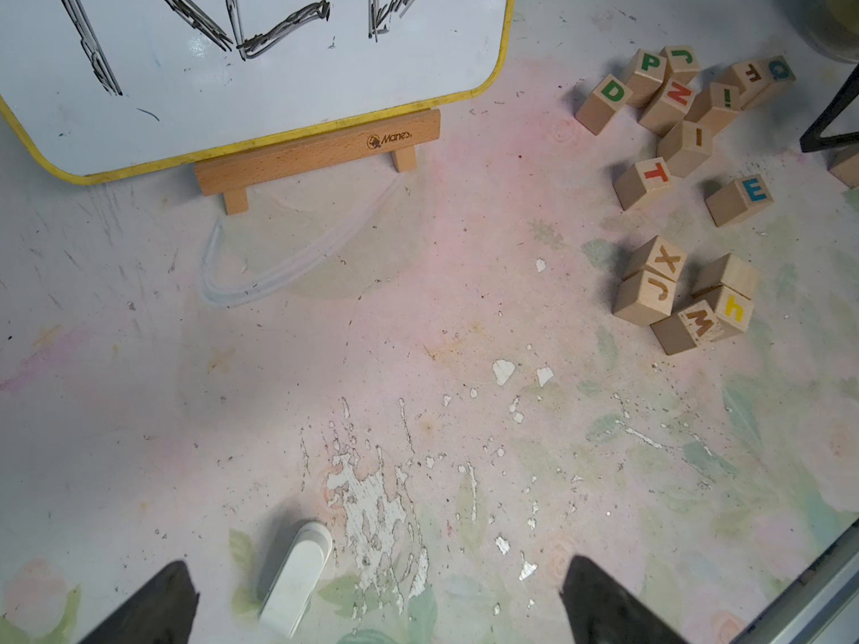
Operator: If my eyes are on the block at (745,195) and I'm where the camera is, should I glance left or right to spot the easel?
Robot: left
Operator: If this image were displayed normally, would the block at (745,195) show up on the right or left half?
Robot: right
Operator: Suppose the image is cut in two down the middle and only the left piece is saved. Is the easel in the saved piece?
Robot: yes
